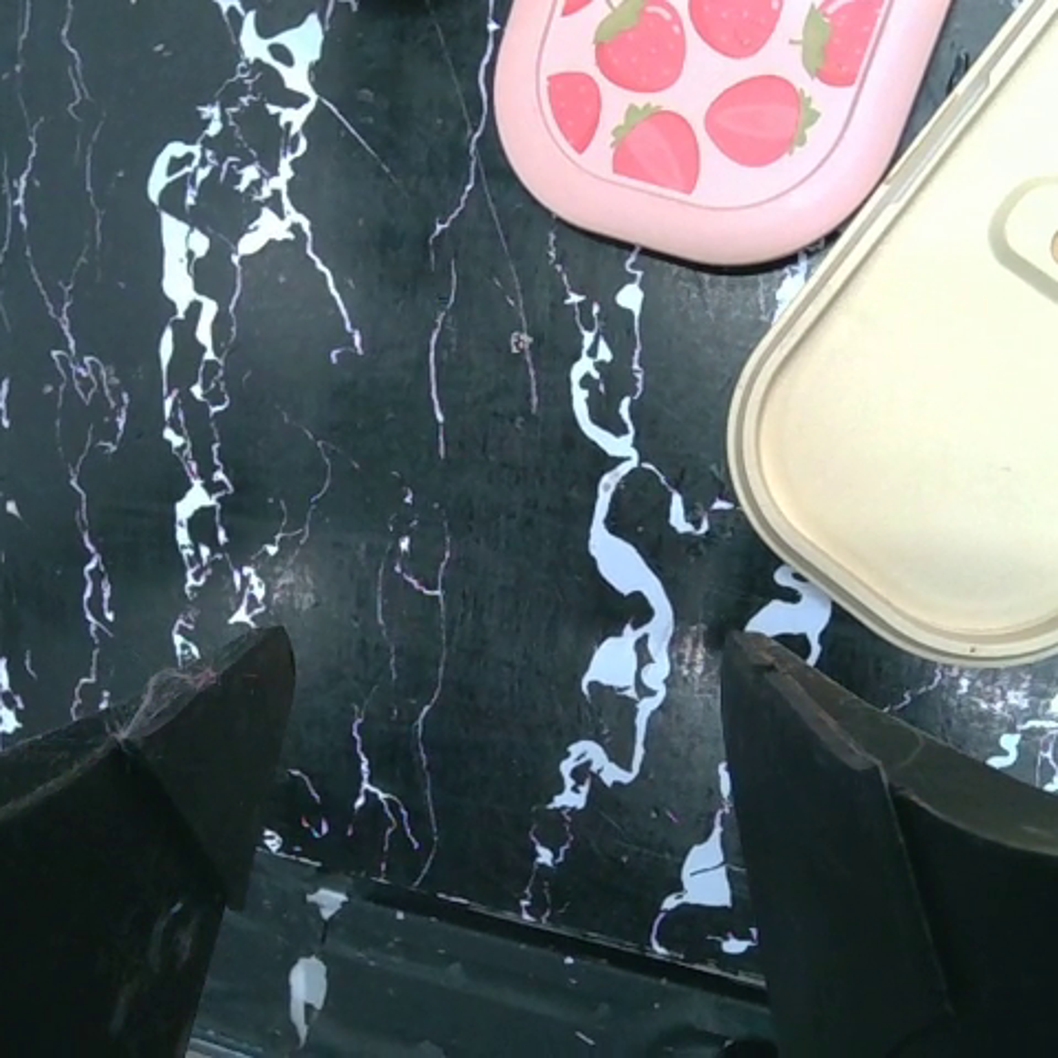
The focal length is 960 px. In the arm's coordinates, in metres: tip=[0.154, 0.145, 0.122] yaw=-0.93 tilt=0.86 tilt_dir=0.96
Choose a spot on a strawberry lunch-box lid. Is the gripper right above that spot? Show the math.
Strawberry lunch-box lid: pixel (699, 115)
Where the gripper would land: (658, 577)
Gap right in the picture ≈ 0.013 m
Gap up in the picture ≈ 0.114 m
Picture right, in the arm's axes = (cos(yaw), sin(yaw)) = (cos(-0.93), sin(-0.93)) = (0.598, -0.802)
Picture up, in the arm's axes = (-sin(yaw), cos(yaw)) = (0.802, 0.598)
Move = gap right × picture right + gap up × picture up = 0.013 × (0.598, -0.802) + 0.114 × (0.802, 0.598) = (0.099, 0.058) m
New position = tip + move = (0.154, 0.145) + (0.099, 0.058) = (0.253, 0.203) m
Length of the move = √(0.099² + 0.058²) = 0.115 m
Lined up (within 0.02 m)? 0.115 ≥ 0.02, so no
